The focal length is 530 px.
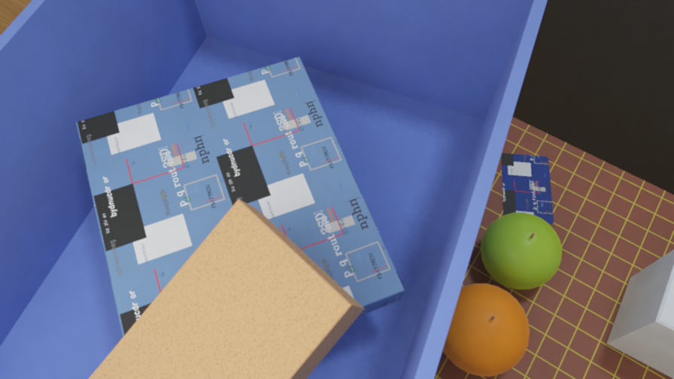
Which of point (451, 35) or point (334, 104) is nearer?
point (451, 35)

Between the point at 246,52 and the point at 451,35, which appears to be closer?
the point at 451,35

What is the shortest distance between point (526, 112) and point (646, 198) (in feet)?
1.563

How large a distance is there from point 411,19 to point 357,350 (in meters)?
0.339

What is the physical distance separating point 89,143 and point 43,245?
132mm

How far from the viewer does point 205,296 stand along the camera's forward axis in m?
0.366

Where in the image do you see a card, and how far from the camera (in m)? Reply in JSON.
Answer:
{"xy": [526, 186], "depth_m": 0.597}

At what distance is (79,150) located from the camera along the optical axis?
542mm

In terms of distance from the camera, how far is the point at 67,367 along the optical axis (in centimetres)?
51.5

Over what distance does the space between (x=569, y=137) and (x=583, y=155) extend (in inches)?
17.37

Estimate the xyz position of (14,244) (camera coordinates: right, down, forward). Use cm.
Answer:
(-30.5, 5.2, 49.9)

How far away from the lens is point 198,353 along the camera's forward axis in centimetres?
35.6

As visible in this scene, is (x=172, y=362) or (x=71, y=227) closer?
(x=172, y=362)

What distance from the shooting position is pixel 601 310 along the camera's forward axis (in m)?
0.532

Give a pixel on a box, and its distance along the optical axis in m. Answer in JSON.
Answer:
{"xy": [221, 160], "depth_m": 0.484}

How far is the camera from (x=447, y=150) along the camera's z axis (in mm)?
618

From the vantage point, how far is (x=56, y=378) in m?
0.511

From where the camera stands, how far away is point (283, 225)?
0.458 metres

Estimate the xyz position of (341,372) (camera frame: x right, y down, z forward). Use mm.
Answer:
(4, 176, 507)
